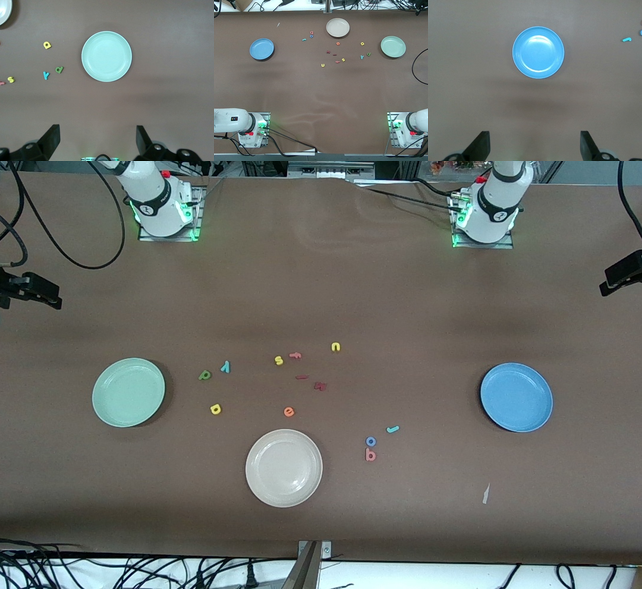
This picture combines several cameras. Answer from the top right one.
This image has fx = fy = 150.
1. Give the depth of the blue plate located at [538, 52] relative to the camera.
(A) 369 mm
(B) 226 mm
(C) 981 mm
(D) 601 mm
D
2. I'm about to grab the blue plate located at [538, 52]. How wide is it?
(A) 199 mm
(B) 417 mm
A
